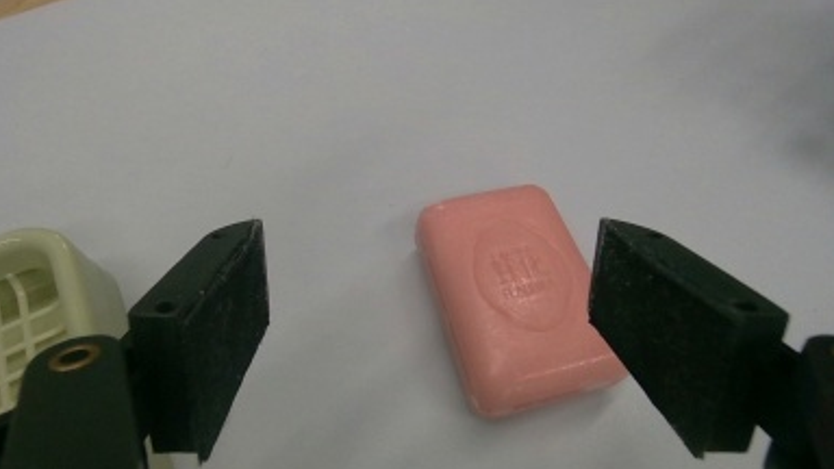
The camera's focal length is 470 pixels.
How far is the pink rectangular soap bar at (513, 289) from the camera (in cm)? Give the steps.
Physical size ≈ 7.4 cm
Edge pixels: (482, 194), (551, 400)
Size in the image = √((551 - 482)² + (400 - 194)²) = 217 px
Depth = focal length · physical size / size in the image = 470 · 7.4 / 217 = 16.0 cm
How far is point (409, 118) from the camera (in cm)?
24.1
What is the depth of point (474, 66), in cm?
26.4
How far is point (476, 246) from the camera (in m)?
0.166
